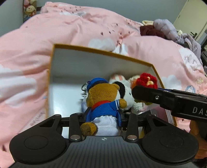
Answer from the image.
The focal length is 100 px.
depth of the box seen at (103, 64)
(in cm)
Roughly 25 centimetres.

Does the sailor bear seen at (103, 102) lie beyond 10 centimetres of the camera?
yes

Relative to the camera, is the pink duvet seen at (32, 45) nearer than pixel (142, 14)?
yes

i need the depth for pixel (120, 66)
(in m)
About 0.27 metres.

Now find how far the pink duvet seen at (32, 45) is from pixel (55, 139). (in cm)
The distance is about 23 centimetres.

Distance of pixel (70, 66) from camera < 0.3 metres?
yes

